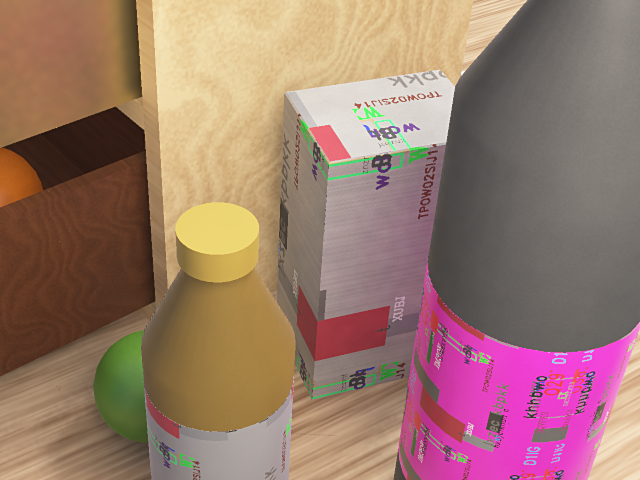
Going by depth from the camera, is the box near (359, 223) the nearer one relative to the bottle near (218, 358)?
no
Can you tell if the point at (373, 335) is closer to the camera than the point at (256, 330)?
no
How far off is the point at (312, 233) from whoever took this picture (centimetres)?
50.6
